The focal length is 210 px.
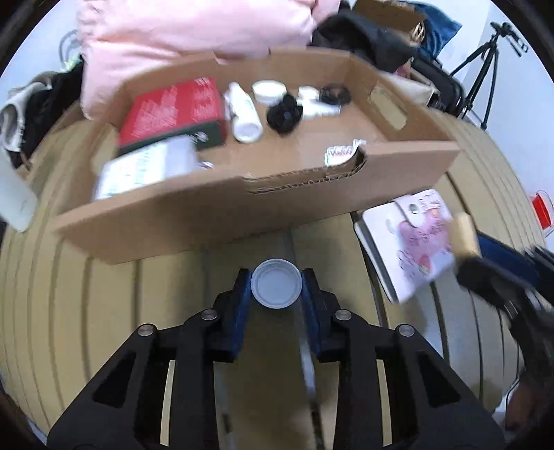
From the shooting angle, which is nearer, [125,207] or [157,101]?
[125,207]

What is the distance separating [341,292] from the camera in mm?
135

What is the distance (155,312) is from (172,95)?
8.30 inches

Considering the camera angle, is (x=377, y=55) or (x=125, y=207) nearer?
(x=125, y=207)

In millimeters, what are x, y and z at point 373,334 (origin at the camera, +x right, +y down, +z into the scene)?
(37, 43, 66)

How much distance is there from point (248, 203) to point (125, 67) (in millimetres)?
282

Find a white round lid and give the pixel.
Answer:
(276, 289)

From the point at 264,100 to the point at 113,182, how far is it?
189mm

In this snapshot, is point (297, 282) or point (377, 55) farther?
point (377, 55)

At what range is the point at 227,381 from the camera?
0.102m

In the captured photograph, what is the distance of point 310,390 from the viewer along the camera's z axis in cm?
10.1

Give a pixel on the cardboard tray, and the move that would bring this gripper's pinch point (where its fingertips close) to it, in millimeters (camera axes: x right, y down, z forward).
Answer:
[242,210], offset (-18, -40, -12)

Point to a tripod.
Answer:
[484, 69]

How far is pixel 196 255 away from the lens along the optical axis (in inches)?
5.58

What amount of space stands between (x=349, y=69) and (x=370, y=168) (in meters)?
0.220

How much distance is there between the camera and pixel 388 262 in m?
0.131

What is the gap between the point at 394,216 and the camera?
0.147 metres

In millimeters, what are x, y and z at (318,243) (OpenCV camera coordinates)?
(31, 16, 152)

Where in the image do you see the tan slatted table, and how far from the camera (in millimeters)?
[104, 311], 112 millimeters

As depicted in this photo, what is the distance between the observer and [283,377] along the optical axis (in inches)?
4.15

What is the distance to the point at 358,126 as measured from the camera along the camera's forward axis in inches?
8.84

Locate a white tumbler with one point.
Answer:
[14,197]
